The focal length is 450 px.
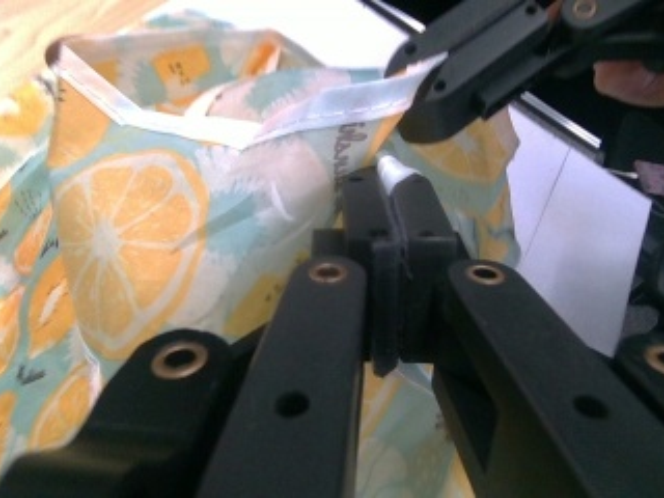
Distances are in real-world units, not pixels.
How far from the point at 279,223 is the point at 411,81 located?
0.046 meters

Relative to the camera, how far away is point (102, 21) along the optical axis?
1.331 ft

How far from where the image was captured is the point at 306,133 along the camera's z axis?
0.101 metres

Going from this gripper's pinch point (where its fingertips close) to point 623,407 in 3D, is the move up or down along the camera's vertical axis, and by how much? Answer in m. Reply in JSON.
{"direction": "down", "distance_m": 0.021}

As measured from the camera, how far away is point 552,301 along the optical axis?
37.8 centimetres

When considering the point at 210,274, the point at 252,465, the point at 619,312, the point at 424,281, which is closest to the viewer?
the point at 252,465

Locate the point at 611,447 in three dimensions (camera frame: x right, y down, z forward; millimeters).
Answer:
(26, 18, 40)

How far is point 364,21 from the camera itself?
0.490 metres

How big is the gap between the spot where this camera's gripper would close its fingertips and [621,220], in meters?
0.437

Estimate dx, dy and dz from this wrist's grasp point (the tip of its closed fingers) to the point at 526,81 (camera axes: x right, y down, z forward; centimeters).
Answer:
(4.2, -4.0, 0.9)

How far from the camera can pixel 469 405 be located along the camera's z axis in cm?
7.1

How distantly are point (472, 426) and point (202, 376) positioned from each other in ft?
0.137

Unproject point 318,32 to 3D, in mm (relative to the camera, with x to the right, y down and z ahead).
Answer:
(-14, -222, 461)

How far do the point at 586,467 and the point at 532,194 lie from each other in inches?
17.08

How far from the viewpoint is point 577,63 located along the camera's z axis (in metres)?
0.115

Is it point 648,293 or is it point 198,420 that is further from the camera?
point 648,293

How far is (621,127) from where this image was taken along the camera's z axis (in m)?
0.910

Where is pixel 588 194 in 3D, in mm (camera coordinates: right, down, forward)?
(262, -56, 448)

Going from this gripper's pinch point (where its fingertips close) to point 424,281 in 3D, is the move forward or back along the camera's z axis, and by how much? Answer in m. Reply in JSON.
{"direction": "back", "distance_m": 0.030}

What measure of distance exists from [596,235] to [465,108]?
378 millimetres

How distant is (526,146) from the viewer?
0.457 meters

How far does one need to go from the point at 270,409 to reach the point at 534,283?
0.382 meters

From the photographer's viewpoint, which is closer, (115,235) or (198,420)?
(198,420)

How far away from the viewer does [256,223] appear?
0.325 ft

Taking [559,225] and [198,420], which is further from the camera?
[559,225]

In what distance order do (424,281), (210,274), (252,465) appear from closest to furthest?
(252,465), (424,281), (210,274)
